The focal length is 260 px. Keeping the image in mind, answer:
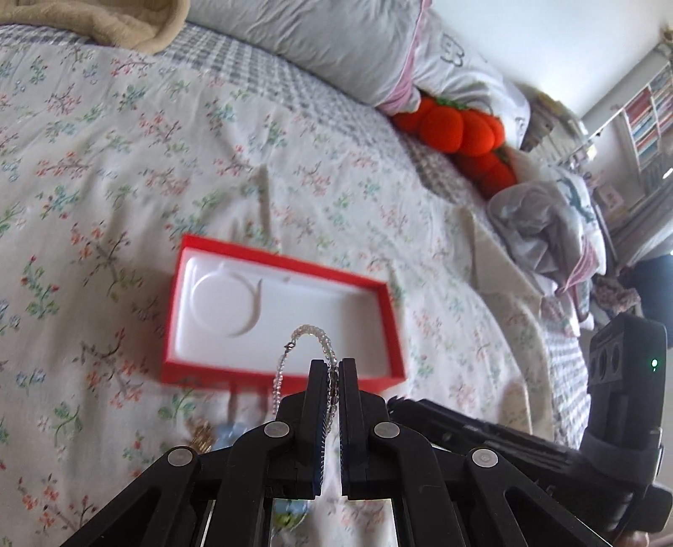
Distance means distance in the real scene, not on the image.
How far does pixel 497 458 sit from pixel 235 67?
554mm

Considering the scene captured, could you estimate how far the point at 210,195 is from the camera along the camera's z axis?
0.973ft

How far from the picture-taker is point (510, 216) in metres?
0.671

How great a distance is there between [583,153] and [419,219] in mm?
1245

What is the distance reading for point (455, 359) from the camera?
379 millimetres

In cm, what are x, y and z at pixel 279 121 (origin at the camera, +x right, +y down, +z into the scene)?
(-8.2, -23.0, 38.9)

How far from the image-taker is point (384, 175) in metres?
0.491

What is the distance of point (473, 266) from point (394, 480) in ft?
1.857

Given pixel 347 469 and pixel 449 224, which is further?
pixel 449 224

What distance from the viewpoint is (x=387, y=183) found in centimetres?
49.1

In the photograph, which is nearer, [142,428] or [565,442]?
[142,428]

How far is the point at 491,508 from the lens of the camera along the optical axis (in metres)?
0.046

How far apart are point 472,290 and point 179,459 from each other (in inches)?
21.15

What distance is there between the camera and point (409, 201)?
514 millimetres

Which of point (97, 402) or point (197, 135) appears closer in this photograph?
point (97, 402)

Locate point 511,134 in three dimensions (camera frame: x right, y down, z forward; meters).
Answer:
(0.588, -0.499, 0.824)

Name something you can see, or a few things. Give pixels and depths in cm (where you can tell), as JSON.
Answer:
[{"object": "clear beaded necklace", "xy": [311, 331]}, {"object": "red box", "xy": [380, 332], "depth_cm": 26.2}]

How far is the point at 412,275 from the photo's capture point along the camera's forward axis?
1.364ft
